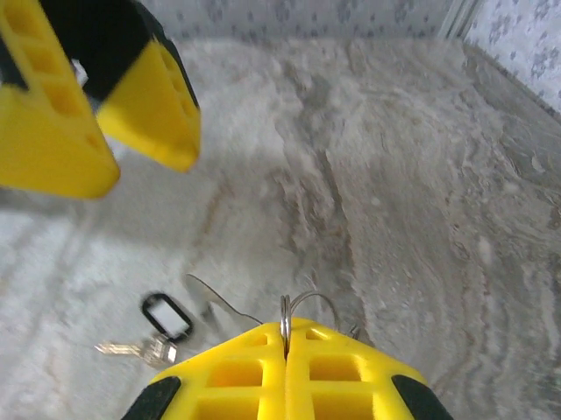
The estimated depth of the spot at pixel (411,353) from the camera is 10.2 inches.
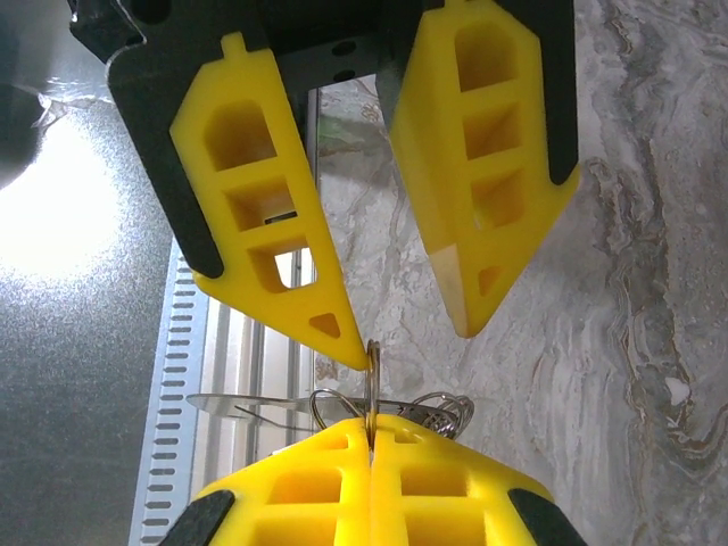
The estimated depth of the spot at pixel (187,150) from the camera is 3.0 inches.
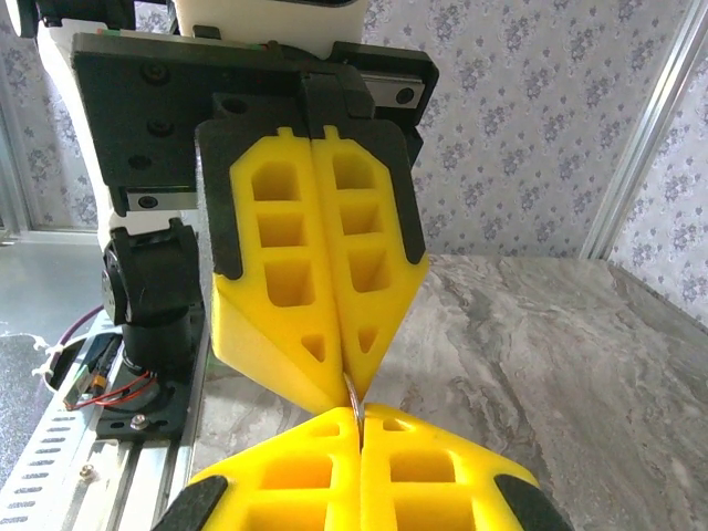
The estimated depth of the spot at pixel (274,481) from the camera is 2.8 inches.
